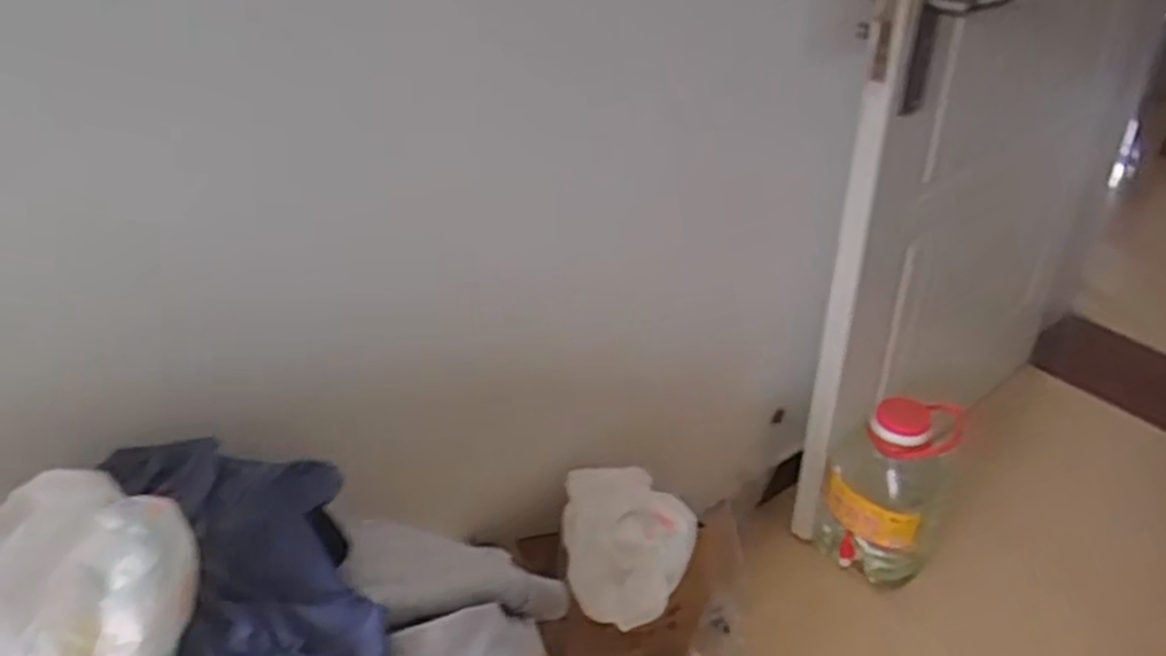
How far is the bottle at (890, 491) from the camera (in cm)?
141.0
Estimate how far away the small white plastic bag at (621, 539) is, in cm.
112.7
